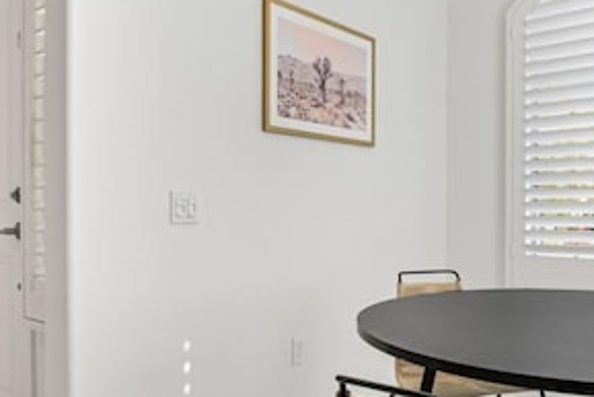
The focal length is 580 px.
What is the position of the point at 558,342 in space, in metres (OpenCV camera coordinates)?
(0.59, 0.32, 1.23)

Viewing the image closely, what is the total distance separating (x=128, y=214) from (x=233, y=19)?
93 cm

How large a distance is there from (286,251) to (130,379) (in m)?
0.88

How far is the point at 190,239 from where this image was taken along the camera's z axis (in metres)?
2.27

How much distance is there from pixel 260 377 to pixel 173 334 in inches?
20.6

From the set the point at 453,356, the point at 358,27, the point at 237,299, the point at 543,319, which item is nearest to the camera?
the point at 453,356

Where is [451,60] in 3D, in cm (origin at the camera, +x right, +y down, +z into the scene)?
(102, -89, 372)

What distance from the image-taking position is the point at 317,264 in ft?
9.24

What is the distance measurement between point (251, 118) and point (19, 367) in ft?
4.84

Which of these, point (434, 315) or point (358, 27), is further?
point (358, 27)

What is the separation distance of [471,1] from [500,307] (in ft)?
8.40

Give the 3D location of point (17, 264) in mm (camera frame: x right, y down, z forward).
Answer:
(-1195, 292, 2677)

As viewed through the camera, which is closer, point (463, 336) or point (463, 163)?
point (463, 336)

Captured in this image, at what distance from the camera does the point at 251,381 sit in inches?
98.6

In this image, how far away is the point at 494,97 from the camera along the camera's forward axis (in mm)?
3494

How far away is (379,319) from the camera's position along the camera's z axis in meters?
1.54

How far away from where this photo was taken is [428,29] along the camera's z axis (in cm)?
360

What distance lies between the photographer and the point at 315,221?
281 centimetres

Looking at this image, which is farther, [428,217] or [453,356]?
[428,217]

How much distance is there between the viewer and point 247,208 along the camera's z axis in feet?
8.16

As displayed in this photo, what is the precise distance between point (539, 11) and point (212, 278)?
243cm

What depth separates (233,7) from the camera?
8.05 feet

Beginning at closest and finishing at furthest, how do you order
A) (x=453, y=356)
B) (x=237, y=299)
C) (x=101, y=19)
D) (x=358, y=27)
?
(x=453, y=356), (x=101, y=19), (x=237, y=299), (x=358, y=27)
